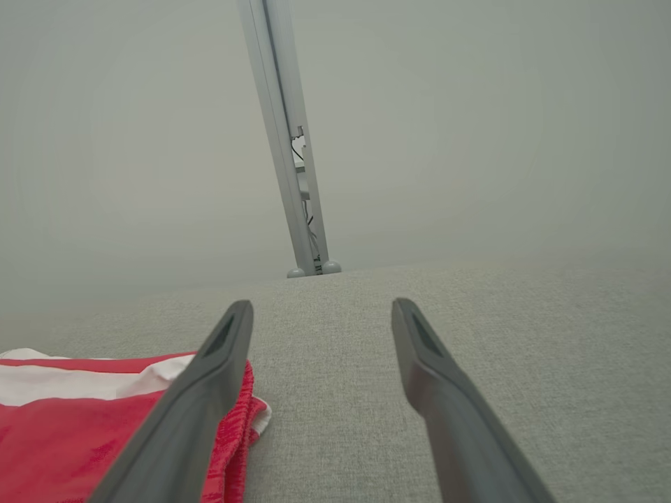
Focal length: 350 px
What's the camera's distance to pixel 649,33? Give it in centimeters. Roughly is fine. Number only.
54
What's the z-distance of the pale metal post near 284,139 from the camera? Give it in centimeters. Roughly is fine. Number only.
62
Which is at a greater distance from the camera, pixel 416,225 or pixel 555,351?
pixel 416,225
